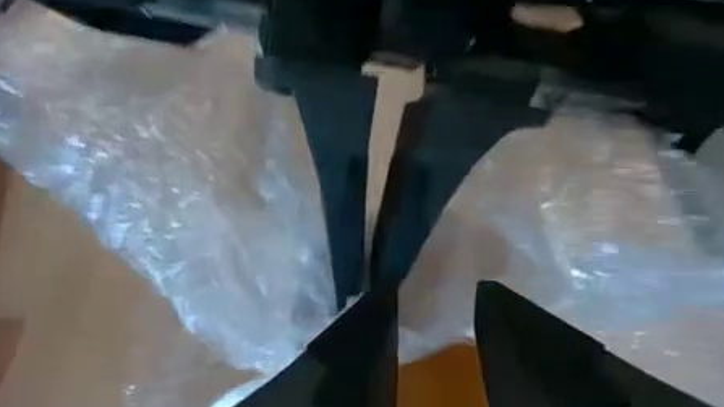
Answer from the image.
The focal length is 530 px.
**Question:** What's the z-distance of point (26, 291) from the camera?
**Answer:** Roughly 28.3cm.

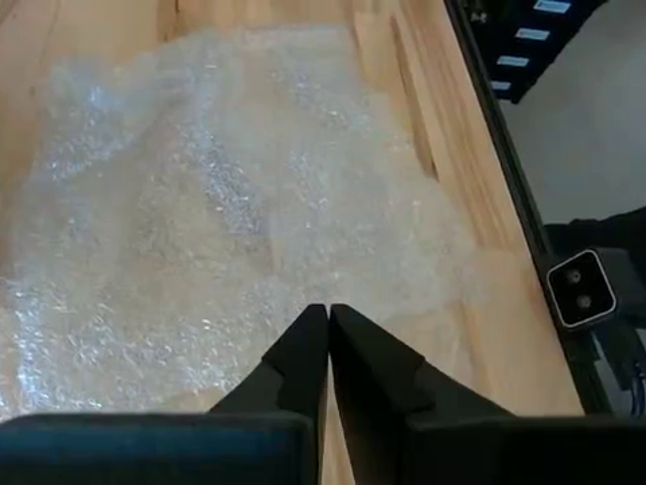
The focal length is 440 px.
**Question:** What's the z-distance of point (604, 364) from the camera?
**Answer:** Roughly 30.9cm.

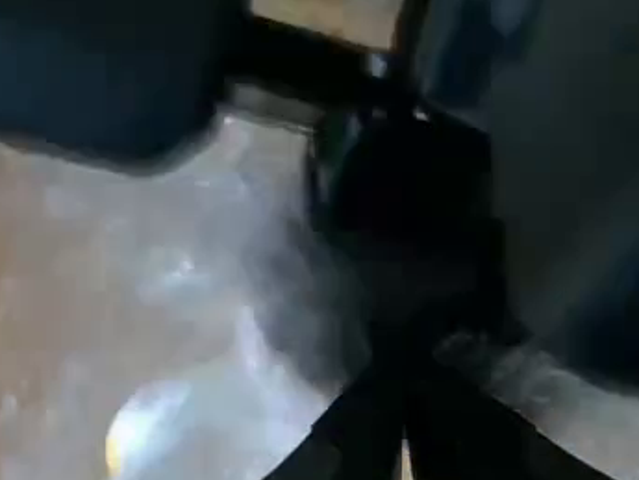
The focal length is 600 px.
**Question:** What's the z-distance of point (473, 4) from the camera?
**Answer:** Roughly 9.5cm.

